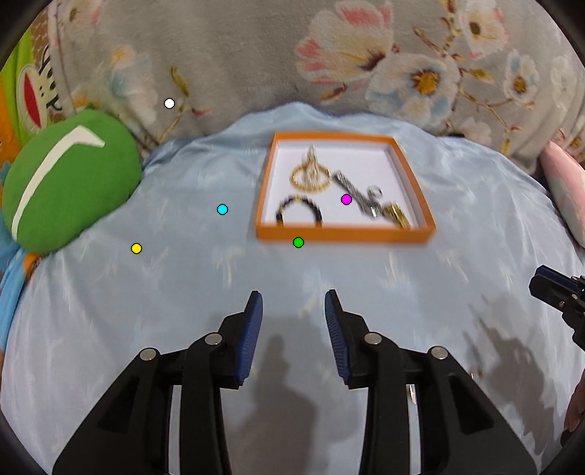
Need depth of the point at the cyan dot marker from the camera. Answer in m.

0.288 m.

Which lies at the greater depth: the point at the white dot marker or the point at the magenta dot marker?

The point at the white dot marker.

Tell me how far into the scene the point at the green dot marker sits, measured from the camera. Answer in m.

0.248 m.

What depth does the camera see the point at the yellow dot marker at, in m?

0.242 m.

